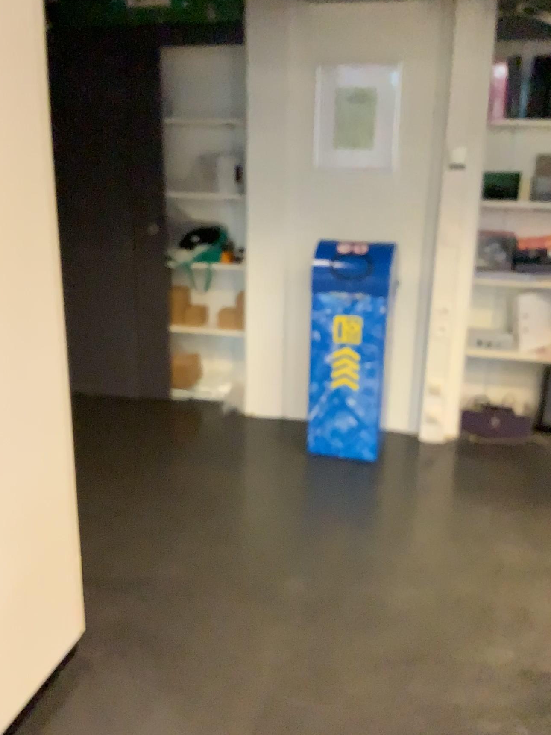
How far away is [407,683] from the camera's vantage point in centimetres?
202

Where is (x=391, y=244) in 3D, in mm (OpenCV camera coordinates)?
(580, -611, 3469)

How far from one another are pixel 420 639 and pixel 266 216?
2340mm

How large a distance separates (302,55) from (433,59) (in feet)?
2.14

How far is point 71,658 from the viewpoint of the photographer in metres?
2.09

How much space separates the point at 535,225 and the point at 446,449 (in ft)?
4.27

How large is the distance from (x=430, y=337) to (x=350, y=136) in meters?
1.12

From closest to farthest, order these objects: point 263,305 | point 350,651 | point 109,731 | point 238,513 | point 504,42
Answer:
point 109,731, point 350,651, point 238,513, point 504,42, point 263,305

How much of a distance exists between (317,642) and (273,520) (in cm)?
78

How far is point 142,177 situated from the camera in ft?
13.0

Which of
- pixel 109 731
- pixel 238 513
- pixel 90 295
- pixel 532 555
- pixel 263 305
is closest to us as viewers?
pixel 109 731

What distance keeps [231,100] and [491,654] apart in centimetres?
315

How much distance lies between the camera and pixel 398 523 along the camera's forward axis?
292 cm

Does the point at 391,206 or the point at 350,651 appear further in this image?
the point at 391,206

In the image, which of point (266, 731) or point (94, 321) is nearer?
point (266, 731)

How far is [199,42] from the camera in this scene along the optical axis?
3.76 m

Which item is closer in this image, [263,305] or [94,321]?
[263,305]

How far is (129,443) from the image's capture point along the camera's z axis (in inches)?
145

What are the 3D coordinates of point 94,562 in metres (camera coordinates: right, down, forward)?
(-0.67, 0.72, 2.57)

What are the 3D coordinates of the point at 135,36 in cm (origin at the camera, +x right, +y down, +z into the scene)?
(-75, -178, 373)

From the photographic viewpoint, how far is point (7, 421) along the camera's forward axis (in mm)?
1658

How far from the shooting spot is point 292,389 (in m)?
4.01

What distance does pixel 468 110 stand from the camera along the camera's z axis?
3.43m
